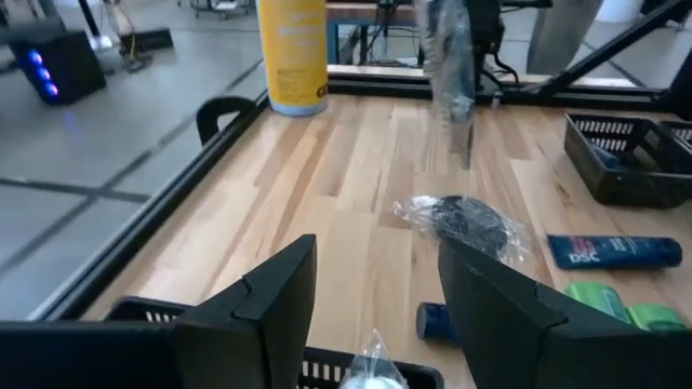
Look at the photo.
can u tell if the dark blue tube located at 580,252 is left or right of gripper Right
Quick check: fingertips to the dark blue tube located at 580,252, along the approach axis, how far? ~0.204m
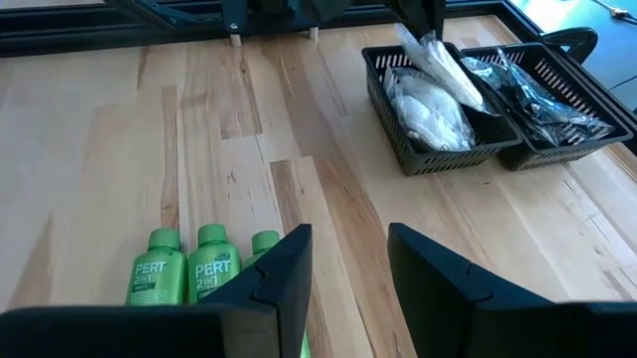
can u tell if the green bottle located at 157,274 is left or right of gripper Left
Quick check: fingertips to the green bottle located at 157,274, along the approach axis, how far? ~0.095m
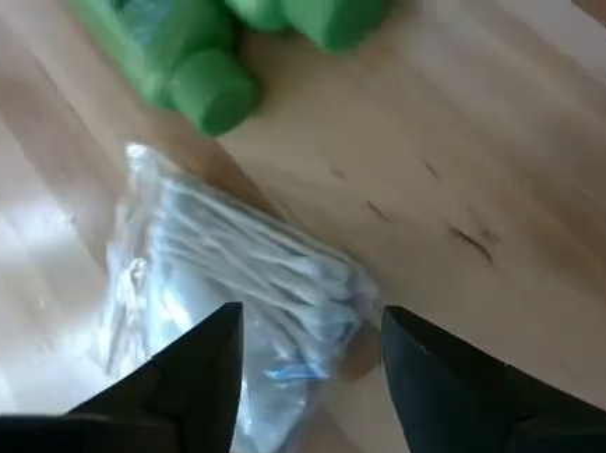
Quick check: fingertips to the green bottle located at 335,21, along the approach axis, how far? ~0.020m
